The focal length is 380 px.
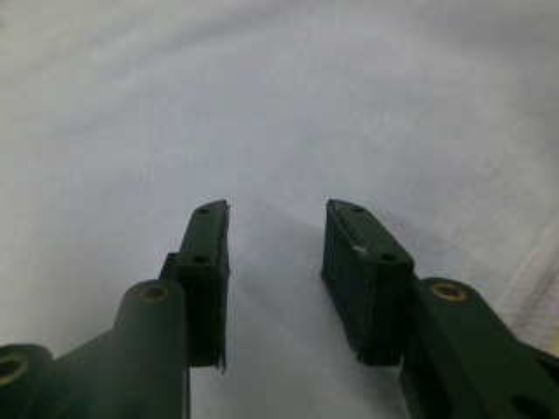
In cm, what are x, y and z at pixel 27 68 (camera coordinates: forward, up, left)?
(20.6, 8.2, 14.6)

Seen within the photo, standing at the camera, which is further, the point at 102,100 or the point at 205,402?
the point at 102,100

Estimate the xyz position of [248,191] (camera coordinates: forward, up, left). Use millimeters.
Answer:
(148, 7, 12)

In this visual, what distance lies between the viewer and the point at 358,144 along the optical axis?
151 millimetres

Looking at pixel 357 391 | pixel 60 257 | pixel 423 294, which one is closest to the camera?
pixel 423 294

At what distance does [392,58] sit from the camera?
0.557 feet

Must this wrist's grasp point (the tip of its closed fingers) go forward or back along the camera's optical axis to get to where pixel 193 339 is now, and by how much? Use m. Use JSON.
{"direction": "back", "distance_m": 0.038}

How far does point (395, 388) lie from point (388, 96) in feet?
0.371

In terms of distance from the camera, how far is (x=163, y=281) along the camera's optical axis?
7.1cm

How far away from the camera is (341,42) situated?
17.9 cm

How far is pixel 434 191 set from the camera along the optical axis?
138mm

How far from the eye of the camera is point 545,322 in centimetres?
11.5

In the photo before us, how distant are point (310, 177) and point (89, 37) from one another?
0.163 metres

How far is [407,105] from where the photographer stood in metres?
0.157

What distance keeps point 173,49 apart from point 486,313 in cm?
18.6

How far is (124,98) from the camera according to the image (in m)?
0.181

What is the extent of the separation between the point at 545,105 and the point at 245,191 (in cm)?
11.5

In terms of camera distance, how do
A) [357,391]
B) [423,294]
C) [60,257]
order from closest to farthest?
[423,294] < [357,391] < [60,257]

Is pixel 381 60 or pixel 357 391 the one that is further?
pixel 381 60

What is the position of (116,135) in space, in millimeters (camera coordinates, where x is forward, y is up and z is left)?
(171, 35, 76)

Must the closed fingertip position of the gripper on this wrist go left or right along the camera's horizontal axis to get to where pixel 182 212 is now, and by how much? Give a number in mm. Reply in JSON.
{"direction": "left", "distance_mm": 36}

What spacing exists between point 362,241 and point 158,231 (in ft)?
0.286

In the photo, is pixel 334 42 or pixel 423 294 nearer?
pixel 423 294

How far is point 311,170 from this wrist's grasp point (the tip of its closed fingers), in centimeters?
4.4

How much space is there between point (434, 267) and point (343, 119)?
0.075 meters

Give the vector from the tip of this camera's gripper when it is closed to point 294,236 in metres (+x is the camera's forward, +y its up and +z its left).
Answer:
(0.024, -0.003, -0.007)

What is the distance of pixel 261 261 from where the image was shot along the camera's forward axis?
5.27 inches
